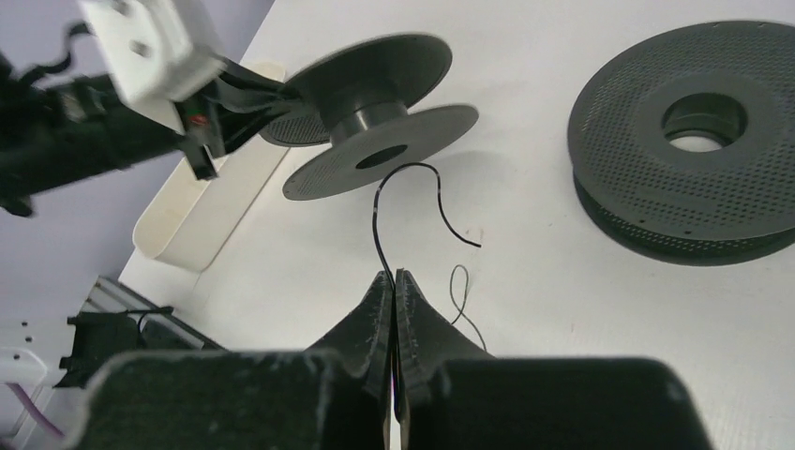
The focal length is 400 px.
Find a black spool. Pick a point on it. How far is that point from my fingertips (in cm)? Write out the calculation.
Where the fingertips would meet: at (390, 272), depth ≈ 14.9 cm
Black spool: at (694, 206), depth ≈ 29.3 cm
Forward = object depth - fingertip depth = 29.3 - 14.9 = 14.4 cm
Right of the fingertips ≈ 22.4 cm
Down from the fingertips ≈ -3.1 cm
Straight-line distance = √(forward² + right² + down²) = √(14.4² + 22.4² + (-3.1)²) = 26.8 cm
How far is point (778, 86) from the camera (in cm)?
29.8
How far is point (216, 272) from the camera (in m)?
0.60
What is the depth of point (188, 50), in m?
0.17
